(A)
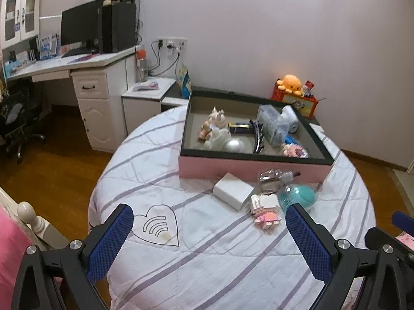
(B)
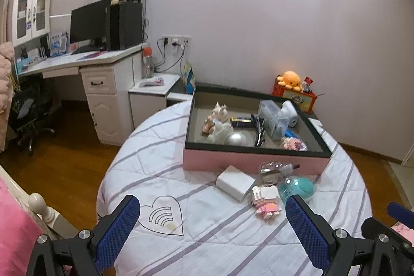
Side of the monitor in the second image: left.
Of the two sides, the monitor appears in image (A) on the left.
